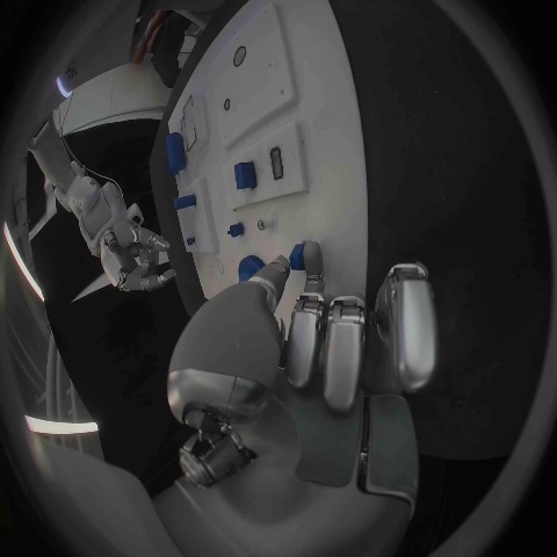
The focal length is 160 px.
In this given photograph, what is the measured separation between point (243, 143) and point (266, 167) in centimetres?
5.0

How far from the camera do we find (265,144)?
0.126 meters

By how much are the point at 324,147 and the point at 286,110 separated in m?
0.048

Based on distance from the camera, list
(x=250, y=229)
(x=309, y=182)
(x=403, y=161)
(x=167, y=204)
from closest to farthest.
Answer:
(x=403, y=161) < (x=309, y=182) < (x=250, y=229) < (x=167, y=204)

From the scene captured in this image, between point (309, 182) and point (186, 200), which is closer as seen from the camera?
point (309, 182)

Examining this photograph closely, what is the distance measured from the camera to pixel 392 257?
10.5cm

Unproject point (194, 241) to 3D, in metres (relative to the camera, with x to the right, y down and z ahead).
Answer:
(-0.171, -0.058, 0.277)

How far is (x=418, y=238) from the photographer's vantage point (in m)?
0.088

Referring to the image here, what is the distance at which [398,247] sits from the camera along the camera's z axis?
101 mm

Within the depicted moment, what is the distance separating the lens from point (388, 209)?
97 millimetres

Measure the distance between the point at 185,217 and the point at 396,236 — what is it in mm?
344

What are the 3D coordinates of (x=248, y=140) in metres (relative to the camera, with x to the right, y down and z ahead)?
(-0.035, -0.121, 0.145)

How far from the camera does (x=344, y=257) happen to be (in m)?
0.128

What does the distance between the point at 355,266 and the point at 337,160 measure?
71 millimetres

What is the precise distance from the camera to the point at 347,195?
0.358 feet

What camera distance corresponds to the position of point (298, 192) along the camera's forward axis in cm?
13.3

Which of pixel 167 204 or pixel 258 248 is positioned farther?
pixel 167 204

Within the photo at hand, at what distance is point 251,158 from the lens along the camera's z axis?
14.1 cm

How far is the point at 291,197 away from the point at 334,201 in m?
0.042

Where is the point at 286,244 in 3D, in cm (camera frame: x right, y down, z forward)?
(0.5, -2.9, 16.1)

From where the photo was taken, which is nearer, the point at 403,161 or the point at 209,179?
the point at 403,161

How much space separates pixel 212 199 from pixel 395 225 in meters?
0.236

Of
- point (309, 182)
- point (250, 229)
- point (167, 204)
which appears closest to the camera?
point (309, 182)
